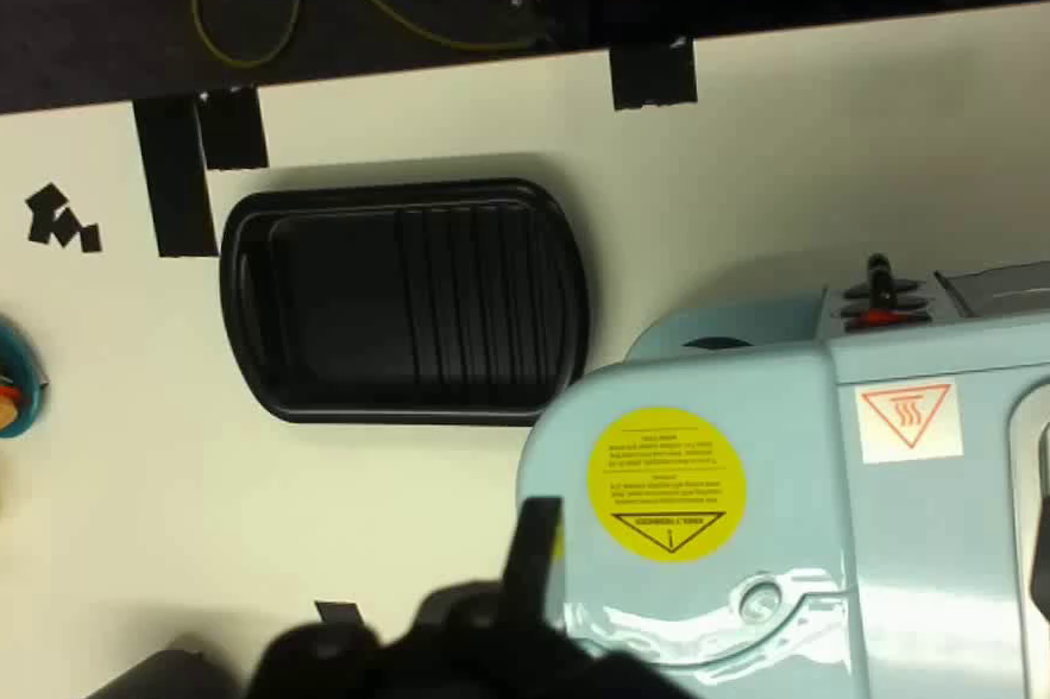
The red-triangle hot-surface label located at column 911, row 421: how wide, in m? Maybe 0.036 m.
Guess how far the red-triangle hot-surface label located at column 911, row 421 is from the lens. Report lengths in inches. 12.7 in from the camera.
